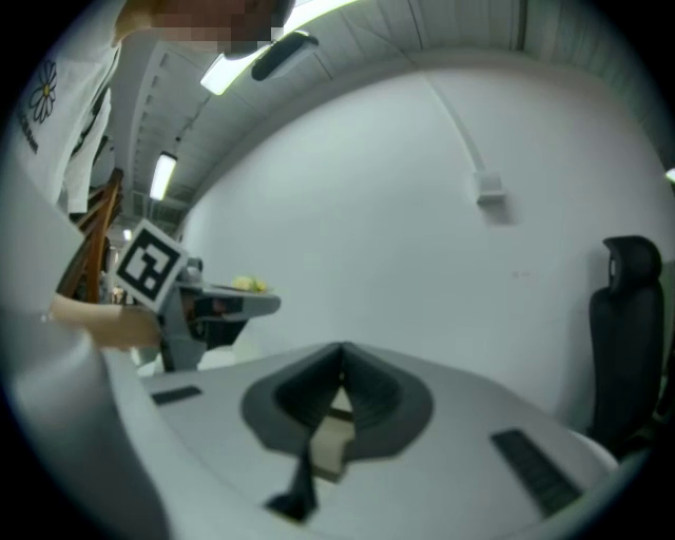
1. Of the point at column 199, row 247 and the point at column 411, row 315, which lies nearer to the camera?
the point at column 411, row 315
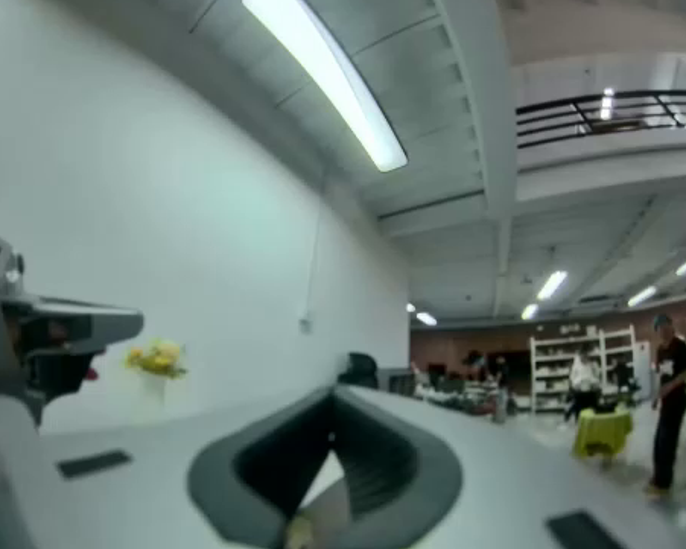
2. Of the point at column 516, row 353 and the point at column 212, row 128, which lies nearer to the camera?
the point at column 212, row 128
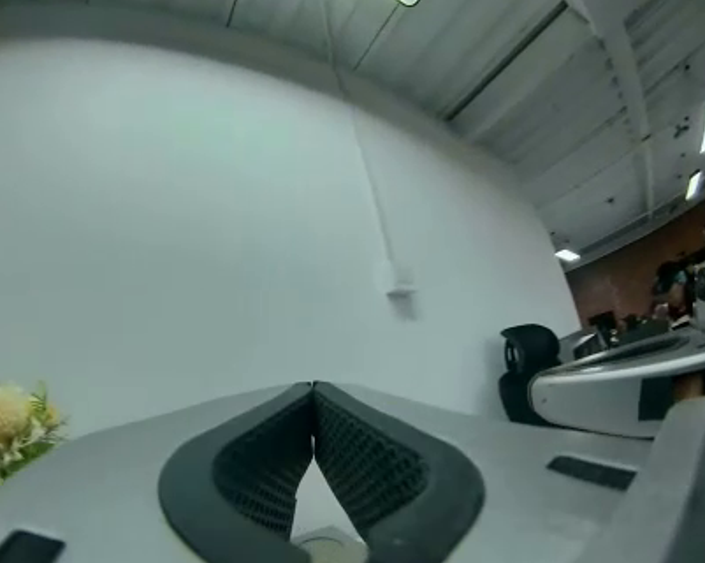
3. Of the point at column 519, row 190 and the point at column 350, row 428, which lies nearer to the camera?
the point at column 350, row 428
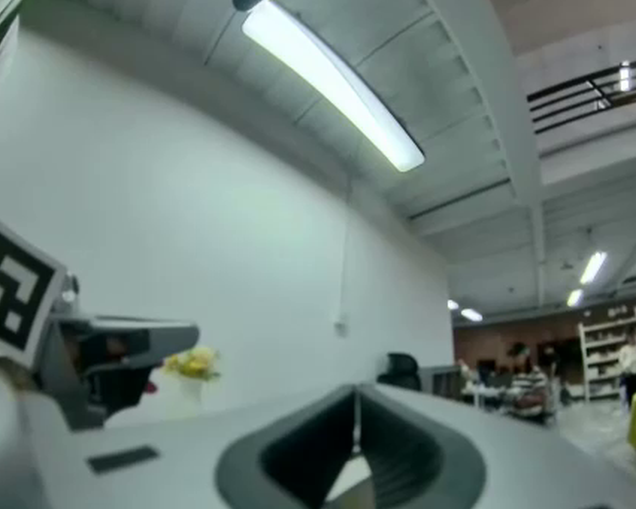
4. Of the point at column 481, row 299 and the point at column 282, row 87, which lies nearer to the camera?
the point at column 282, row 87
